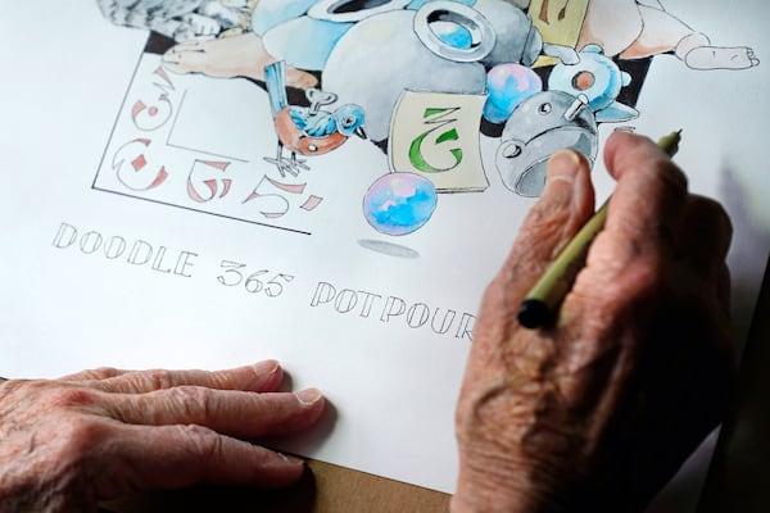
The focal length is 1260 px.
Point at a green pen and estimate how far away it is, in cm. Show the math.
Location: (573, 260)
Opposite edges: (521, 325), (680, 130)
Apparent size = sqrt((680 - 521)^2 + (325 - 130)^2) = 252 px
Real size ≈ 11.5 cm
Distance from the camera = focal length * real size / apparent size = 1260 * 11.5 / 252 = 57.5 cm
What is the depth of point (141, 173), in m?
0.76
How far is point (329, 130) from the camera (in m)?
0.75
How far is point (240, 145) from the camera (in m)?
0.76
